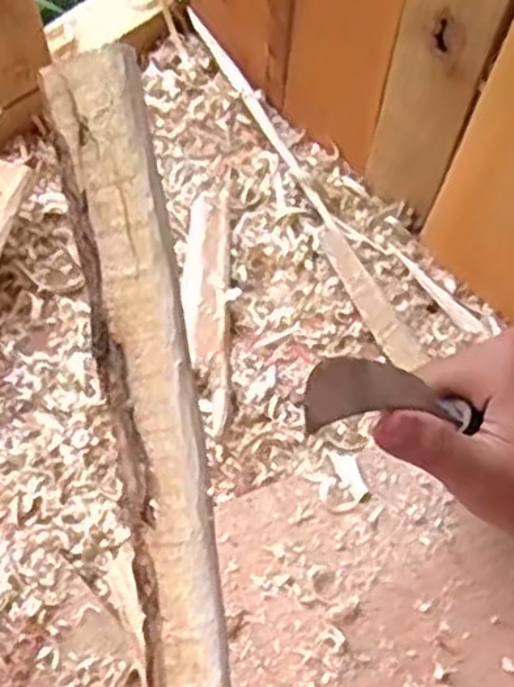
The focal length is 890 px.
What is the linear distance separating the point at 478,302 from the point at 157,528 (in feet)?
1.399

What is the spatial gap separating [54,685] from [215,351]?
9.44 inches

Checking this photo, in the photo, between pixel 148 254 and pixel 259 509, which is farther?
pixel 259 509

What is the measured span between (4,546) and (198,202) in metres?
0.283

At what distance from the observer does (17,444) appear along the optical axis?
1.921ft

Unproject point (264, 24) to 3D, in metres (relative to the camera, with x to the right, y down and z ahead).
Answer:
(0.004, -0.217, 0.642)

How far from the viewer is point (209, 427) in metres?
0.595

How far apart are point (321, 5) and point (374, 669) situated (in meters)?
0.413

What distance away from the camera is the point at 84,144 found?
273mm

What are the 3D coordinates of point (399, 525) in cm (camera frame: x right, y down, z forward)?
(6.5, 8.3, 40.0)

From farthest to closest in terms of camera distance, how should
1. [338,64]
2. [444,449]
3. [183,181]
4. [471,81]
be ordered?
[183,181] > [338,64] > [471,81] > [444,449]

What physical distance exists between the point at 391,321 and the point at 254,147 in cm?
17.7

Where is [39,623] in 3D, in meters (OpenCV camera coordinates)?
(-0.137, 0.176, 0.535)

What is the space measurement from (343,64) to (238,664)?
40.8 cm

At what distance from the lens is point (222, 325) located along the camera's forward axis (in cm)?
61.3

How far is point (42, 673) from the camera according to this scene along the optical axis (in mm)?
524

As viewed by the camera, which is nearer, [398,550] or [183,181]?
[398,550]

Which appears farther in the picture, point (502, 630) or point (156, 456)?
point (502, 630)

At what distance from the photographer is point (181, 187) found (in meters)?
0.676

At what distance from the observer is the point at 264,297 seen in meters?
0.636

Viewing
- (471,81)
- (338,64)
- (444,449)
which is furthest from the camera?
(338,64)

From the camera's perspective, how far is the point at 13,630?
532mm

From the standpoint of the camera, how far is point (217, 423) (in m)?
0.594
